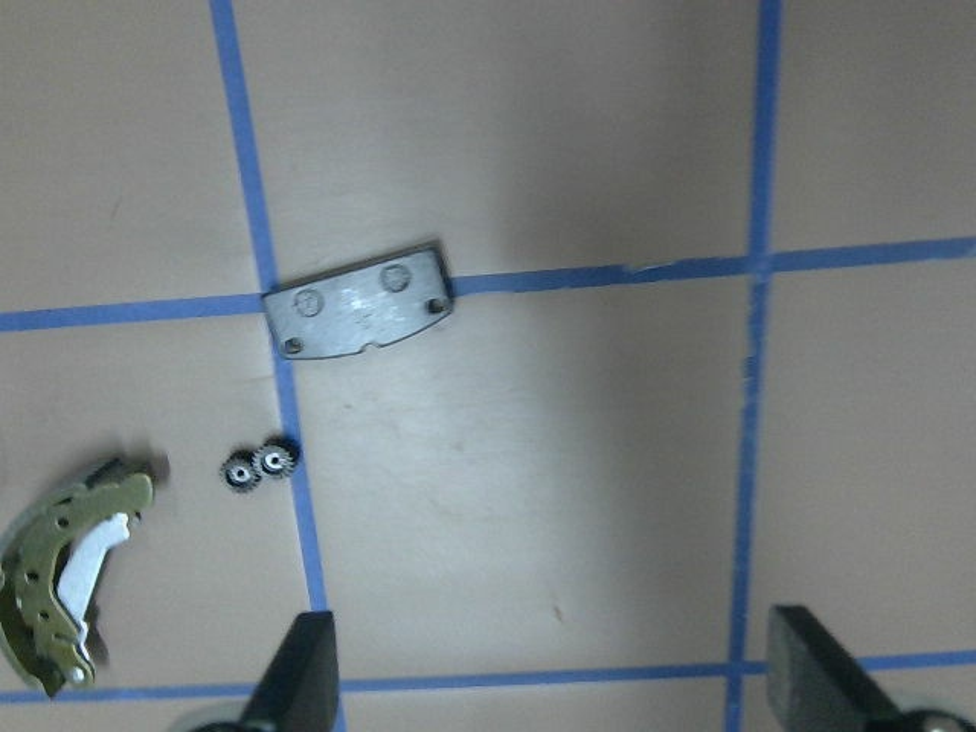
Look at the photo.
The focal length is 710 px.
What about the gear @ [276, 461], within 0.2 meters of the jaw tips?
no

